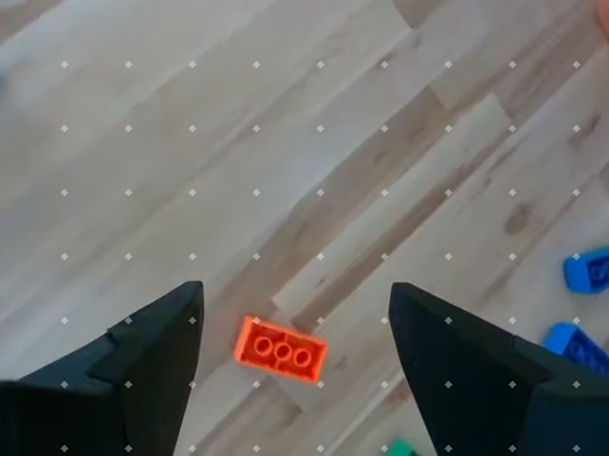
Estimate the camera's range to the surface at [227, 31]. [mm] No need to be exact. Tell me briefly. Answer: Its depth is about 323mm.
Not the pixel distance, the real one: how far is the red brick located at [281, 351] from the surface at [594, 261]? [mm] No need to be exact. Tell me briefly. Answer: Just about 310mm.
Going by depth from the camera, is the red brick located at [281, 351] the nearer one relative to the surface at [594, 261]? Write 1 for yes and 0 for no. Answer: 1
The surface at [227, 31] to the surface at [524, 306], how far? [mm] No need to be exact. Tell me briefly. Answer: Roughly 365mm.
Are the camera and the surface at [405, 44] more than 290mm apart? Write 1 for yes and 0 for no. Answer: 1
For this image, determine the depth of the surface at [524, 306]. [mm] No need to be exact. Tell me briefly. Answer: Roughly 409mm.
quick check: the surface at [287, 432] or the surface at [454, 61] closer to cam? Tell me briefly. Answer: The surface at [287, 432] is closest.
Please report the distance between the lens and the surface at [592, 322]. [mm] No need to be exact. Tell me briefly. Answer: The surface at [592, 322] sits about 434mm away.
